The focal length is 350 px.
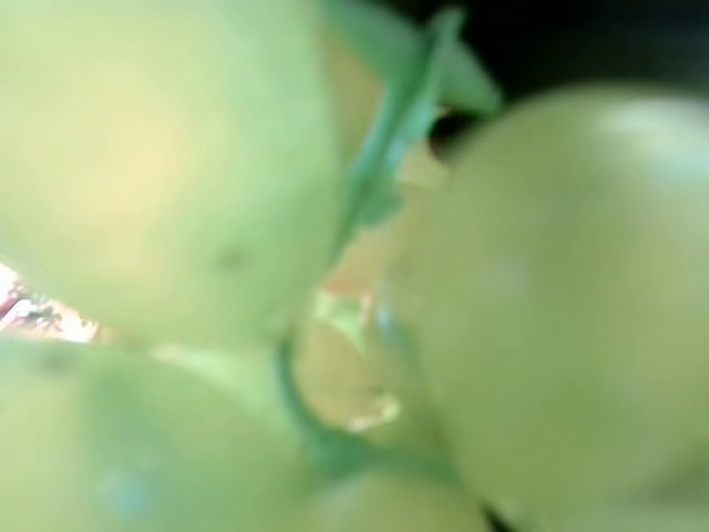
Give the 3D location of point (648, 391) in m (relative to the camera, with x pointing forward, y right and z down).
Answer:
(0.040, 0.033, 0.012)

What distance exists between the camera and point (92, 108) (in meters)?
0.06

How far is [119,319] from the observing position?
0.06 m

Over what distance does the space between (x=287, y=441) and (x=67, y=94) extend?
0.07m

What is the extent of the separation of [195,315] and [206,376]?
10 millimetres

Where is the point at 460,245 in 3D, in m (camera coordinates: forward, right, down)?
(0.055, 0.016, -0.006)

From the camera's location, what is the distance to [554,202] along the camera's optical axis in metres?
0.05

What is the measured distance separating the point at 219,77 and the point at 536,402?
6.3cm

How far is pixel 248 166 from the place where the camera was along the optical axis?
55 millimetres

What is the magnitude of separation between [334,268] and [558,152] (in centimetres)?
3.9

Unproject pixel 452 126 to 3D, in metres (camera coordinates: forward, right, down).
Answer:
(0.058, 0.015, -0.027)

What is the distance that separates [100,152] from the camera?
59mm

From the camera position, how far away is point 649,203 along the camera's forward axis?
43 mm

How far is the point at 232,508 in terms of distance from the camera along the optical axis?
0.04 meters

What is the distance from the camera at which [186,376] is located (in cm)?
5.7

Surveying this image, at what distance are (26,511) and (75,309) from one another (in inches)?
1.29

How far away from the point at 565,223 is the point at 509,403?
0.085ft

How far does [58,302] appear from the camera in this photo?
6.2 cm
